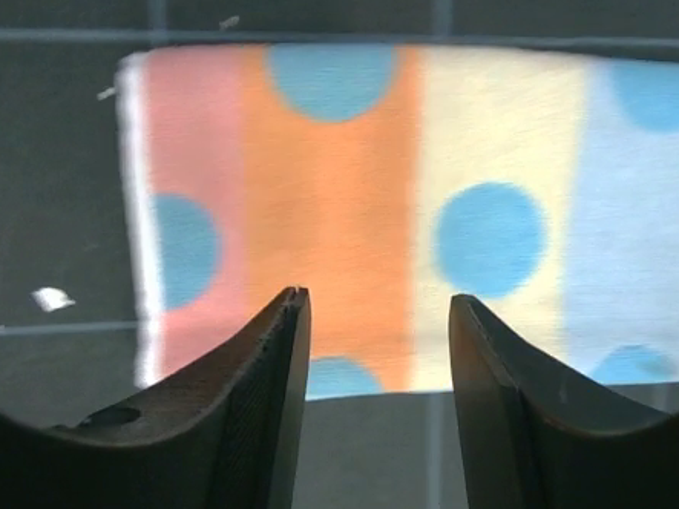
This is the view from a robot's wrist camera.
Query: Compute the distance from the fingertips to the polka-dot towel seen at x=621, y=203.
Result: Close to 13.0 cm.
